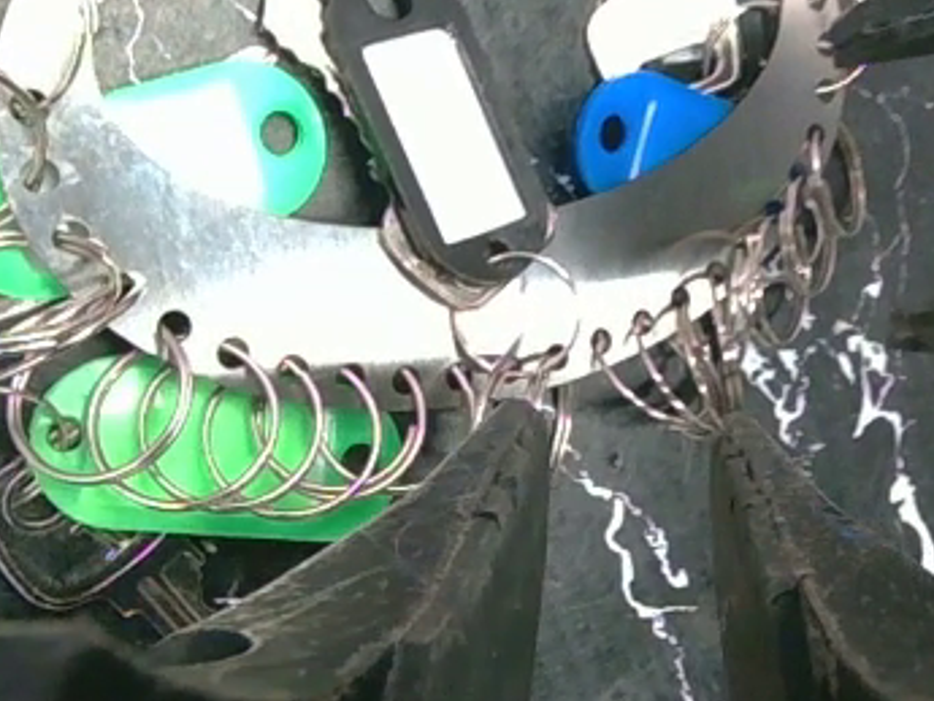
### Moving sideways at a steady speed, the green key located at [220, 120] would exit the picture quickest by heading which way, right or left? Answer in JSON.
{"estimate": "left"}

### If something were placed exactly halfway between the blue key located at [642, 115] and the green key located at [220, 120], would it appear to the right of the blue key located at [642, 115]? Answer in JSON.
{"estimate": "no"}

